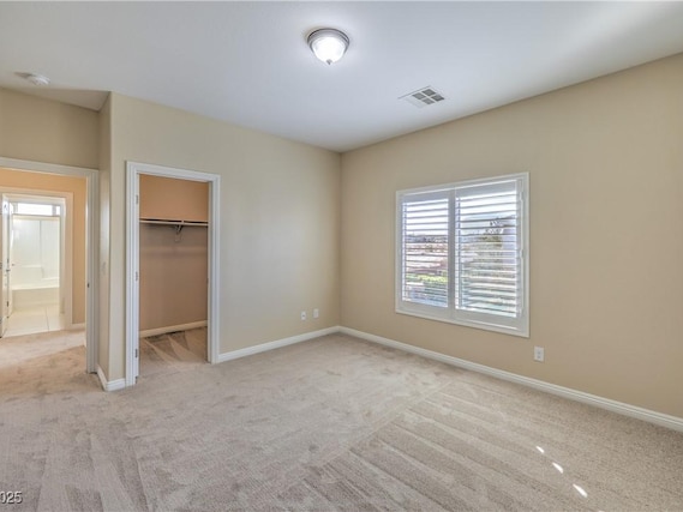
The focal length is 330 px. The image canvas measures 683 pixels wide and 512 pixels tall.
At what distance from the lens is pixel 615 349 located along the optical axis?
9.00ft

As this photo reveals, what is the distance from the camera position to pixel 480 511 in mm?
1701

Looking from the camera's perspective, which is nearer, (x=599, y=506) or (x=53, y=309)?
(x=599, y=506)

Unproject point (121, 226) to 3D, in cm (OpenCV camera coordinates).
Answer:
(-213, -29, 313)

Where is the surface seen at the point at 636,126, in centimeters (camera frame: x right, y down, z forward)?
(236, -104, 263)

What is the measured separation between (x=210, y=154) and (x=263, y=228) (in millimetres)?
1086

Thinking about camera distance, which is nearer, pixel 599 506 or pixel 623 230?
pixel 599 506

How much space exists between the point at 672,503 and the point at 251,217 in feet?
13.8

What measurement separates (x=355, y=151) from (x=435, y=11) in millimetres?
2971

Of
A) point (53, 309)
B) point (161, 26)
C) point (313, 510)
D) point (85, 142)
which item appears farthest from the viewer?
point (53, 309)

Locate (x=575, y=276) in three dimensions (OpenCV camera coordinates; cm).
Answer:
(210, 18, 295)

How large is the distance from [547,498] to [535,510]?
0.14 metres

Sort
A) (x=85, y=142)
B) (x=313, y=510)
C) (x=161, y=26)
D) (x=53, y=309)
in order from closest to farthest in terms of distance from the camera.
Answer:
(x=313, y=510), (x=161, y=26), (x=85, y=142), (x=53, y=309)

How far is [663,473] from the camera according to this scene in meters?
2.01

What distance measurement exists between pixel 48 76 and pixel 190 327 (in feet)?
12.4

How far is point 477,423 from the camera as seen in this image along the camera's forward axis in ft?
8.35

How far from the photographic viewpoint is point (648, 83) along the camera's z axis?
258 centimetres

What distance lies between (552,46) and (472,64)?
1.77 ft

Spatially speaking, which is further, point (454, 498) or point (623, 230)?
point (623, 230)

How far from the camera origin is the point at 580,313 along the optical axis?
115 inches

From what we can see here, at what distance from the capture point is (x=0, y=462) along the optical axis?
2.01 meters

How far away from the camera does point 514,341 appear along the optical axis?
3.31 meters

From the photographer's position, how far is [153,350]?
4.24m
